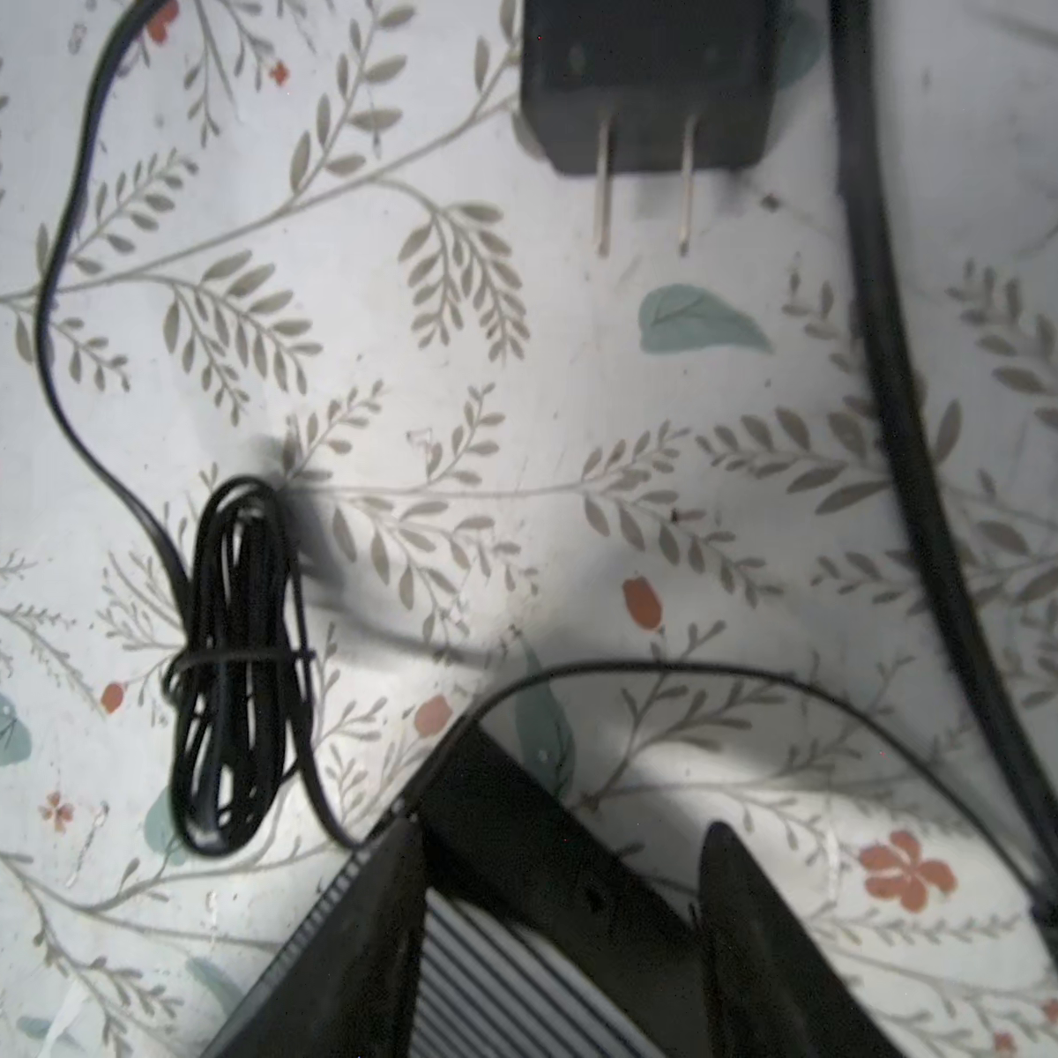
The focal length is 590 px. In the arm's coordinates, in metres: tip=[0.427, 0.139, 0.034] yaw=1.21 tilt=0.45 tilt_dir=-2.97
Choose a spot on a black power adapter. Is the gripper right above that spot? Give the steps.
Black power adapter: at (644, 78)
Going straight down, the gripper lands at: (587, 776)
Gap right in the image ≈ 0.013 m
Gap up in the image ≈ 0.104 m
Image right, in the arm's axes = (cos(yaw), sin(yaw)) = (cos(1.21), sin(1.21)) = (0.353, 0.936)
Image up, in the arm's axes = (-sin(yaw), cos(yaw)) = (-0.936, 0.353)
Move = gap right × image right + gap up × image up = 0.013 × (0.353, 0.936) + 0.104 × (-0.936, 0.353) = (-0.093, 0.049) m
New position = tip + move = (0.427, 0.139) + (-0.093, 0.049) = (0.334, 0.188) m
Length of the move = √((-0.093)² + 0.049²) = 0.105 m
Lined up (within 0.02 m)? 0.105 ≥ 0.02, so no
